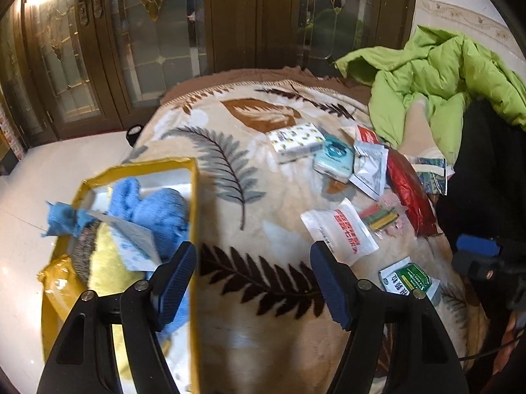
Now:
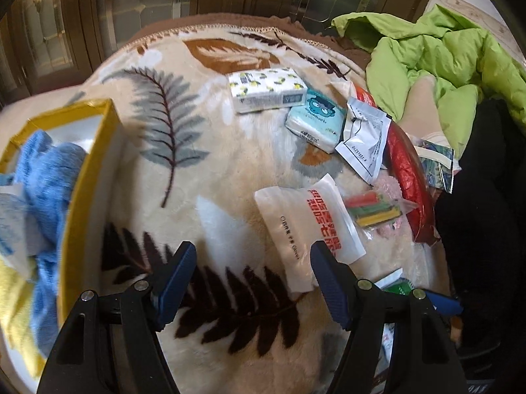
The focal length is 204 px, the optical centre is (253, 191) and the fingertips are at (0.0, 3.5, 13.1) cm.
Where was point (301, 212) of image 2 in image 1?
[331, 224]
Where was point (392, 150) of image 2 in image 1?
[392, 172]
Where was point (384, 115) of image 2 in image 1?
[382, 148]
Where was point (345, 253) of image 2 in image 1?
[363, 248]
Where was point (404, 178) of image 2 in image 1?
[402, 191]
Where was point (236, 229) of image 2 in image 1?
[292, 239]
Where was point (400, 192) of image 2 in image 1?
[399, 202]
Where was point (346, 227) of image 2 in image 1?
[362, 231]
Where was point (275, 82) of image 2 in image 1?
[303, 138]
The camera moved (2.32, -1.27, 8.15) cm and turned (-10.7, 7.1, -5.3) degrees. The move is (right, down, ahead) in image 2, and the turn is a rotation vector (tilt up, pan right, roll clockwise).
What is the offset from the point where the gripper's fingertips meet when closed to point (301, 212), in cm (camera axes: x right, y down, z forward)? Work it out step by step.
Match in image 1: (331, 224)
Lens distortion: too large to triangulate
Depth by eye ≈ 13.6 cm
Right of the camera = (x - centre x) * depth / focal length = (301 - 253) * 13.6 / 204 = 3.2 cm
Down from the camera = (y - centre y) * depth / focal length = (212 - 191) * 13.6 / 204 = 1.4 cm
Offset = (right, down, depth) - fingertips = (3.2, 1.4, 13.6) - (0.0, 3.5, 13.1) = (3.2, -2.1, 0.5) cm
If I closed now, would that point be between the fingertips? no
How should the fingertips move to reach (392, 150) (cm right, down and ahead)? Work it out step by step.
Match in image 1: (392, 172)
Lens distortion: too large to triangulate
Depth by eye ≈ 18.3 cm
Right of the camera ≈ 15.4 cm
Down from the camera ≈ -4.5 cm
Offset = (right, down, depth) - fingertips = (15.4, -4.5, 18.3) - (0.0, 3.5, 13.1) = (15.4, -8.0, 5.2) cm
If I closed now, would that point be between the fingertips? no
